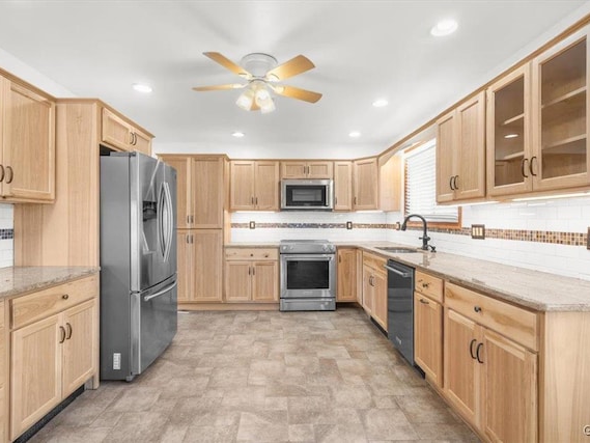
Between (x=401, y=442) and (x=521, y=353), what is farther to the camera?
(x=401, y=442)

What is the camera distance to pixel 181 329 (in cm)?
350

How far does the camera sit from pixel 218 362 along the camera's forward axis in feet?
8.76

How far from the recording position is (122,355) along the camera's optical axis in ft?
7.49

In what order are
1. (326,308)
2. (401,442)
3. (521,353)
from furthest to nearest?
(326,308)
(401,442)
(521,353)

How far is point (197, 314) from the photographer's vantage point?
13.3ft

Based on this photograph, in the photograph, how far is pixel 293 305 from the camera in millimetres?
4157

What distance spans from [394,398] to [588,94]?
6.87 feet

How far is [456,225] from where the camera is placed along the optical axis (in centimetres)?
296

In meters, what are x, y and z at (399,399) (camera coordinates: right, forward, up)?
(0.74, 2.12, -1.27)

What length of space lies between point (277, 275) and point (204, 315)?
113cm

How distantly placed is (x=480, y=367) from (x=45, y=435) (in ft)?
8.38

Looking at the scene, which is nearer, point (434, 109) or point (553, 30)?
point (553, 30)

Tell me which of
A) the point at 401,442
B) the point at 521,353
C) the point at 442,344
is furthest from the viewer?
the point at 442,344

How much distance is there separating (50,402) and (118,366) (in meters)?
0.55

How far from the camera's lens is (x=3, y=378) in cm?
144

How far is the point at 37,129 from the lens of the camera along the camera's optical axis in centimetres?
201

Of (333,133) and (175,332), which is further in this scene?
(333,133)

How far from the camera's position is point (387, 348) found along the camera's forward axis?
2982mm

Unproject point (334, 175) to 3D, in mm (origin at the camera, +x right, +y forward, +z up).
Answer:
(607, 4614, 710)

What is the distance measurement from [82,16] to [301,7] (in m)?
1.37

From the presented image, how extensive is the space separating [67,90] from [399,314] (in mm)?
3800

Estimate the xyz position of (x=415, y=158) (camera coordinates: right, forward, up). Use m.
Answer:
(1.61, 4.02, 0.85)
